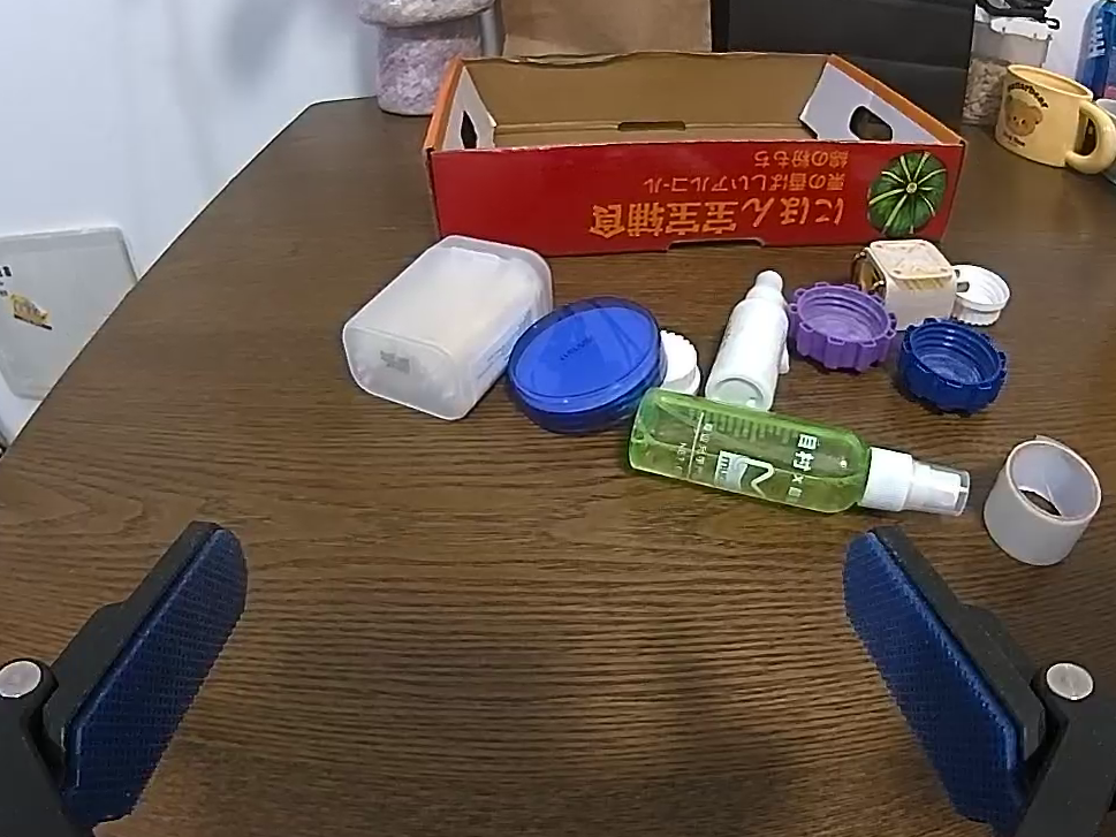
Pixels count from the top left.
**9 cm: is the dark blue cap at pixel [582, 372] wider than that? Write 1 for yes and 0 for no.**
0

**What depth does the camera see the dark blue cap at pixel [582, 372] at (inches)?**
11.1 in.

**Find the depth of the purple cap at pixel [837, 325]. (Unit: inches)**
12.5 in.

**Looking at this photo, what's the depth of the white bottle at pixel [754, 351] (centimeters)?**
28.3 cm.

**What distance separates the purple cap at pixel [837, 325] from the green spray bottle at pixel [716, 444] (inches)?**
4.7 in.

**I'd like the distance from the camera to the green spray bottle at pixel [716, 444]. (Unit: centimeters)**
24.0 cm.

